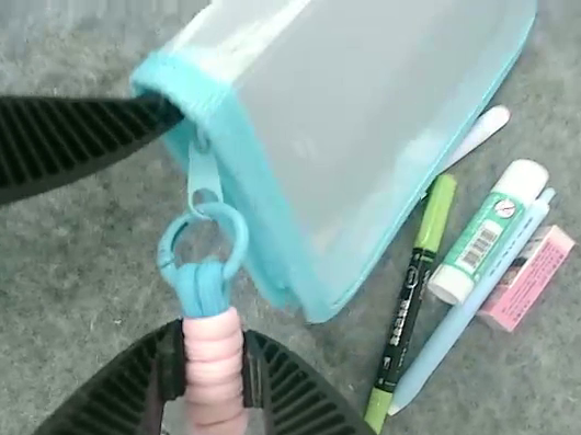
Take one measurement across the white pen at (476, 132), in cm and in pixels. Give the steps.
True size ≈ 4.0 cm
Edges: (451, 153), (508, 108)
Apparent size = √((508 − 451)² + (153 − 108)²) = 73 px
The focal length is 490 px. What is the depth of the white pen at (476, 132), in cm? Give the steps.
Distance from the camera = focal length × true size / apparent size = 490 × 4.0 / 73 = 26.8 cm
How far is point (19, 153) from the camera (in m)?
0.098
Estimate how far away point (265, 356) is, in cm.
11.8
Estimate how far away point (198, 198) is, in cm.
13.1
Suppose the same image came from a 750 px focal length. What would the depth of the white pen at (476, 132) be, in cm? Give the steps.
Distance from the camera = focal length × true size / apparent size = 750 × 4.0 / 73 = 41.1 cm
